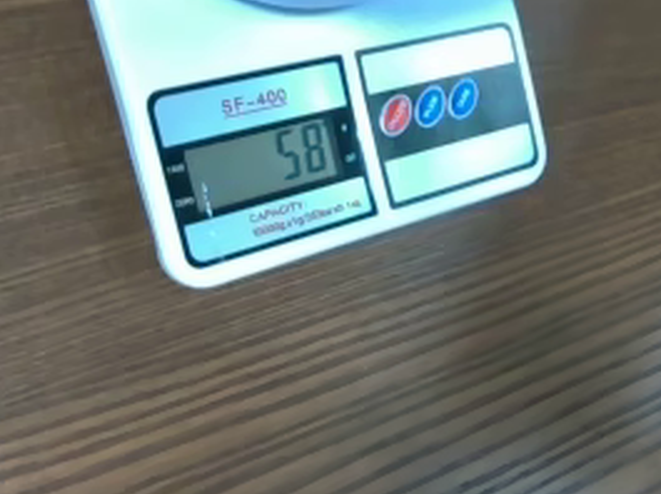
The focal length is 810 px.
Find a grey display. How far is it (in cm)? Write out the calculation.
Position in the image: (278, 160)
Edge pixels: (193, 183), (336, 147)
Apparent size = sqrt((336 - 193)^2 + (183 - 147)^2) = 147 px
True size: about 4.9 cm
Distance = focal length * true size / apparent size = 810 * 4.9 / 147 = 27.0 cm
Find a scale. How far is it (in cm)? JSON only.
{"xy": [328, 93], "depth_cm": 27.0}
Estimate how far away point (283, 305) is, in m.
0.27
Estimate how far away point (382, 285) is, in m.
0.29
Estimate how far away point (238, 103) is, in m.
0.26
